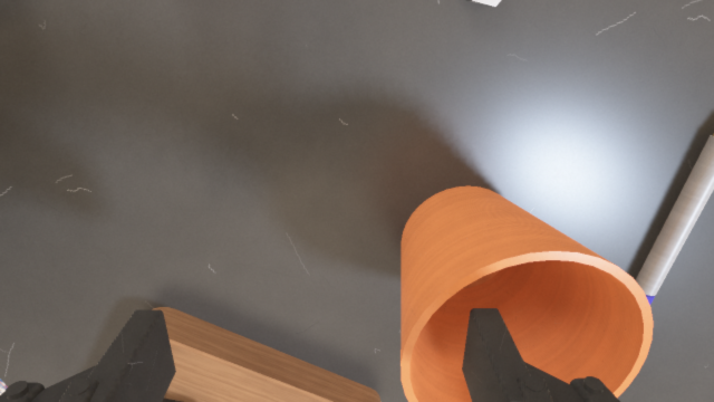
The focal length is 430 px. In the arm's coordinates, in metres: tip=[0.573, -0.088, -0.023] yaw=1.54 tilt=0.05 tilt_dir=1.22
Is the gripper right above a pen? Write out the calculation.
Pen: pixel (678, 222)
Where the gripper would land: (320, 236)
Error right in the image ≈ 0.169 m
Error up in the image ≈ 0.008 m
Image right, in the arm's axes = (cos(yaw), sin(yaw)) = (cos(1.54), sin(1.54)) = (0.031, 1.000)
Image up, in the arm's axes = (-sin(yaw), cos(yaw)) = (-1.000, 0.031)
Move = error right × image right + error up × image up = 0.169 × (0.031, 1.000) + 0.008 × (-1.000, 0.031) = (-0.003, 0.169) m
New position = tip + move = (0.573, -0.088) + (-0.003, 0.169) = (0.570, 0.081) m
Length of the move = √((-0.003)² + 0.169²) = 0.169 m
Lined up (within 0.02 m)? 0.169 ≥ 0.02, so no
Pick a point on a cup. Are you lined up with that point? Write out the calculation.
Cup: pixel (531, 298)
Where the gripper would land: (320, 236)
Error right in the image ≈ 0.094 m
Error up in the image ≈ -0.019 m
Image right, in the arm's axes = (cos(yaw), sin(yaw)) = (cos(1.54), sin(1.54)) = (0.031, 1.000)
Image up, in the arm's axes = (-sin(yaw), cos(yaw)) = (-1.000, 0.031)
Move = error right × image right + error up × image up = 0.094 × (0.031, 1.000) + (-0.019) × (-1.000, 0.031) = (0.022, 0.093) m
New position = tip + move = (0.573, -0.088) + (0.022, 0.093) = (0.595, 0.005) m
Length of the move = √(0.022² + 0.093²) = 0.096 m
Lined up (within 0.02 m)? 0.096 ≥ 0.02, so no
